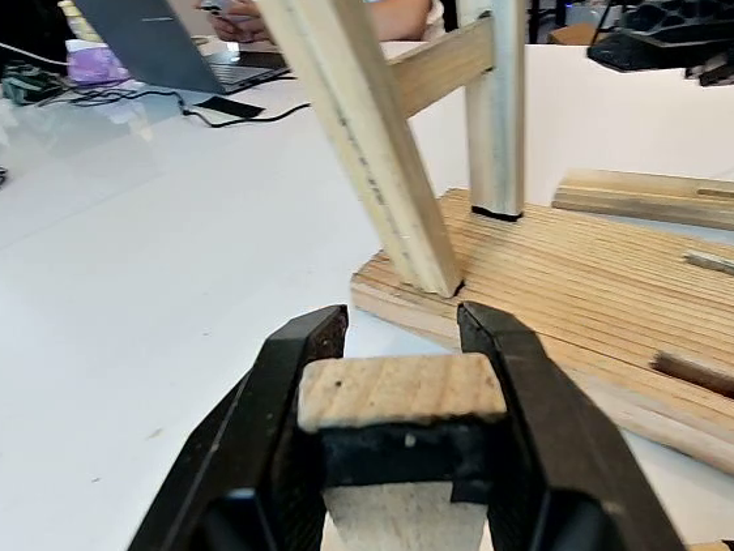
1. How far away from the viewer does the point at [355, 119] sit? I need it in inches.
6 in.
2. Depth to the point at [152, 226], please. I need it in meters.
0.35 m.
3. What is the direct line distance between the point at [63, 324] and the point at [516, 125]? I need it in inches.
12 in.
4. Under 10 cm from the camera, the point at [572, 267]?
No.
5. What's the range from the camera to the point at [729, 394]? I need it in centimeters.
14 cm.
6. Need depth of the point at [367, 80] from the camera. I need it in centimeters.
14 cm.
